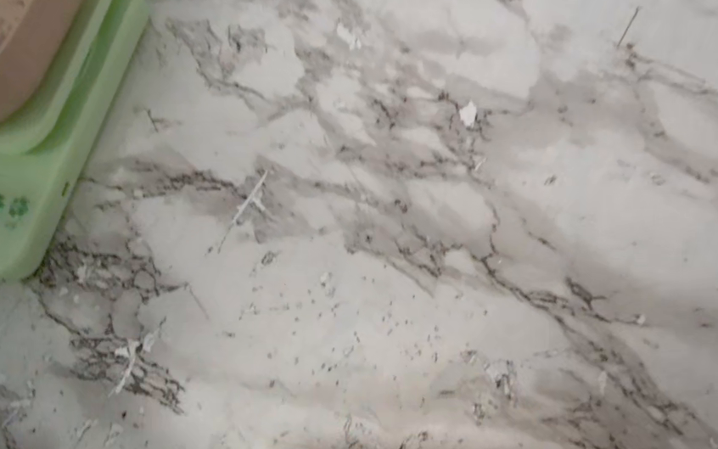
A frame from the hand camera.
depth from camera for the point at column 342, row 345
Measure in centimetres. About 24.3 cm.
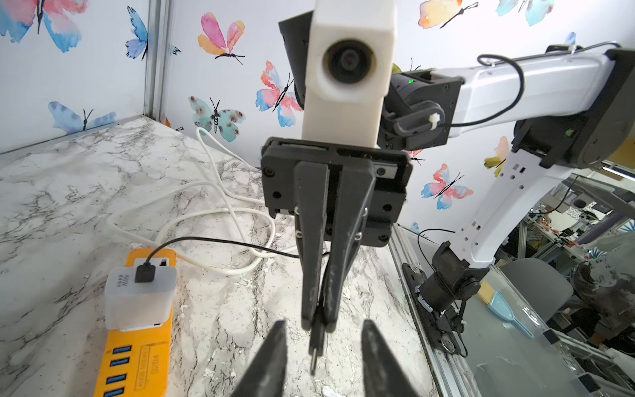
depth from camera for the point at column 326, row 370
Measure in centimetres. About 30.4 cm.
